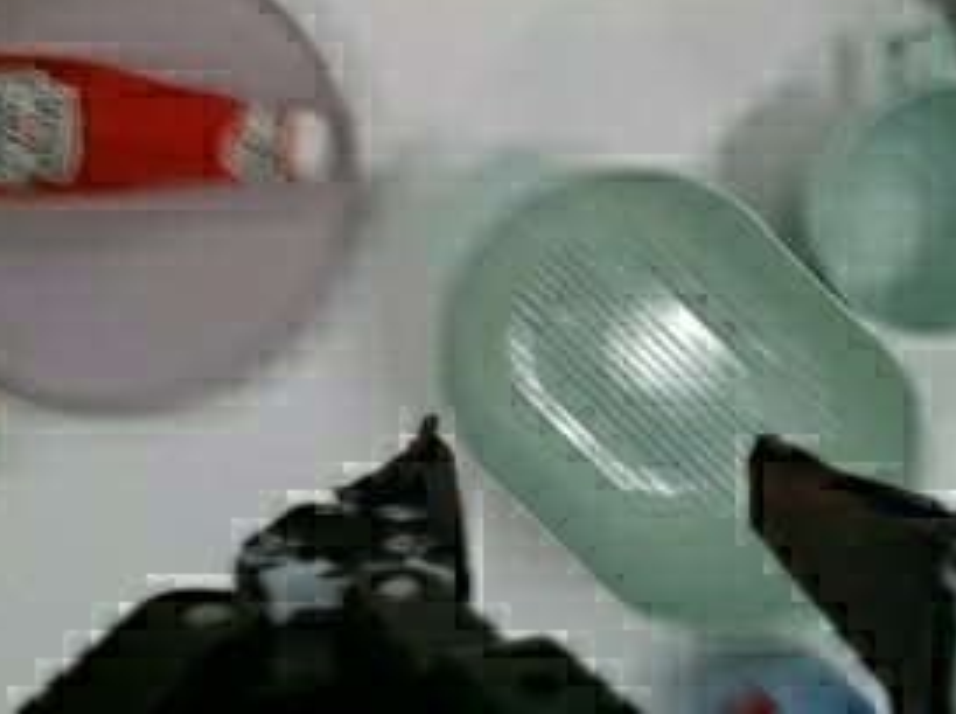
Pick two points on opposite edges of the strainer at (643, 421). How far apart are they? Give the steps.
True size ≈ 17.8 cm
Opposite edges: (542, 523), (800, 266)
Size in pixels = sqrt((800 - 542)^2 + (523 - 266)^2) = 364 px
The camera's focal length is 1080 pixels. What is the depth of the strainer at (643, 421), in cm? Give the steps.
Distance from the camera = focal length * true size / size in pixels = 1080 * 17.8 / 364 = 52.8 cm
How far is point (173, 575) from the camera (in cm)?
56.3
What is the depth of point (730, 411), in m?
0.533
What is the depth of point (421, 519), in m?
0.128
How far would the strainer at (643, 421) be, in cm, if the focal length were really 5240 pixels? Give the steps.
Distance from the camera = focal length * true size / size in pixels = 5240 * 17.8 / 364 = 256.2 cm
